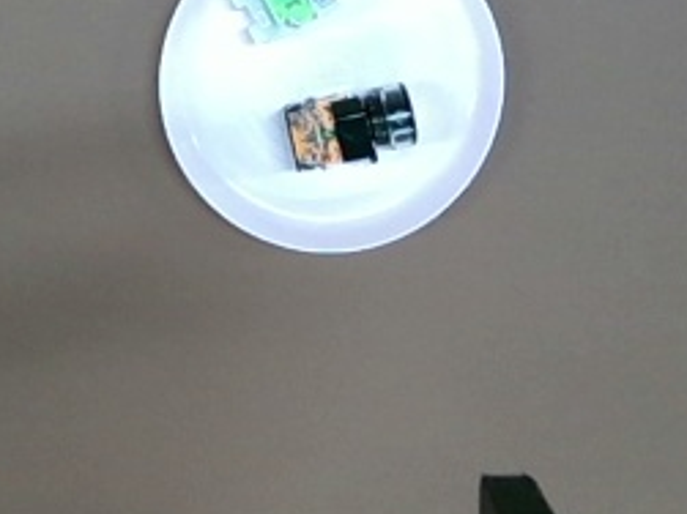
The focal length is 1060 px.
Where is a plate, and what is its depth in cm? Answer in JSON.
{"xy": [450, 165], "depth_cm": 58.2}
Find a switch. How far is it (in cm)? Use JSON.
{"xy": [343, 127], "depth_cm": 55.7}
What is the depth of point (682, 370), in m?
0.608
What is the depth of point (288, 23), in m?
0.552
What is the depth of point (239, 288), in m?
0.597
